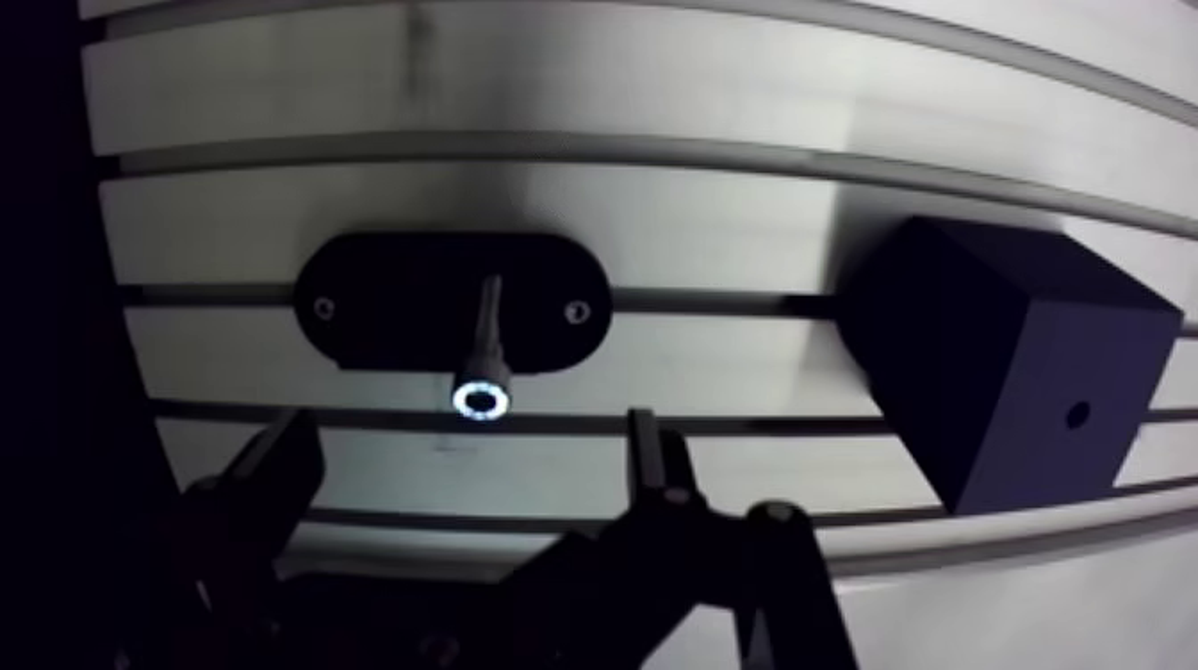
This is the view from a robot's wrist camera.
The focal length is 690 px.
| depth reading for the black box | 0.162 metres. |
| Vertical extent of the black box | 0.071 metres. |
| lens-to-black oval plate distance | 0.208 metres. |
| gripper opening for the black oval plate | 0.044 metres. |
